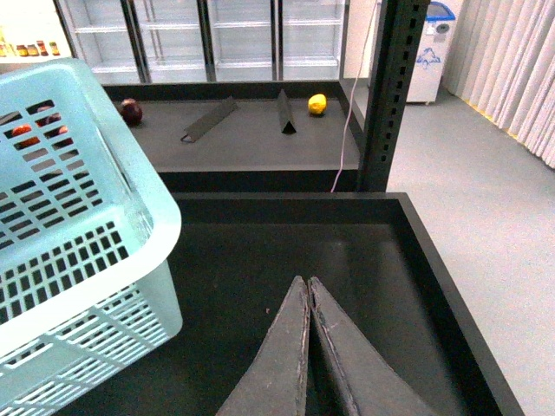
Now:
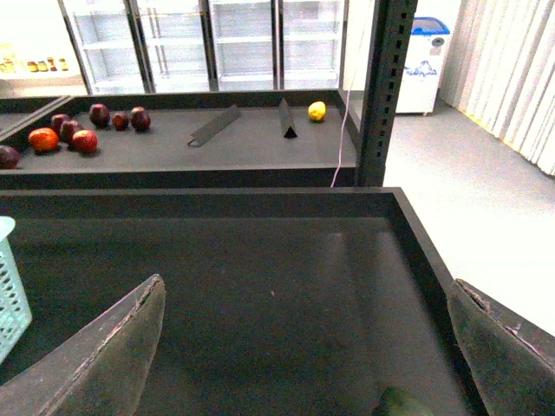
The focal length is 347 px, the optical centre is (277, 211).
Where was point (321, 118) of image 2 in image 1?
[321, 112]
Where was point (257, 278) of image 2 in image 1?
[253, 293]
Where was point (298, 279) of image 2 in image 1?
hidden
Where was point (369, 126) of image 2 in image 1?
[374, 127]
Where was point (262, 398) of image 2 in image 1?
out of view
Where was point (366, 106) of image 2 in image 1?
[371, 105]
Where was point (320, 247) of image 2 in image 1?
[320, 257]
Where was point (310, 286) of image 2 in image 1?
hidden
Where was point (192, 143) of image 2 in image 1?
[186, 138]
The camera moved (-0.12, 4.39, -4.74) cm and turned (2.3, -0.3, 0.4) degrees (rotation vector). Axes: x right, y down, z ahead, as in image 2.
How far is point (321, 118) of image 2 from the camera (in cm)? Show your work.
In image 1: (321, 112)
Lens distortion: small
Without the rotation = (321, 112) rotated by (-2.3, 0.3, -0.4) degrees = (322, 127)
Disparity in y = 127 - 118 = 9 px, too small to triangulate
Depth ~ 135.8 cm
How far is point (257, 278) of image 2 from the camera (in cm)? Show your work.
In image 1: (253, 293)
Lens distortion: small
Without the rotation = (253, 293) rotated by (-2.3, 0.3, -0.4) degrees = (255, 308)
Disparity in y = 308 - 278 = 30 px
Pixels from centre = 308 - 211 = 97 px
Depth = (focal length * move down - pixels from centre * move ahead) / disparity = (347 * 4.39 - 97 * (-4.74)) / 30 = (1523.33 - (-459.78)) / 30 = 1983.11 / 30 = 66.1 cm
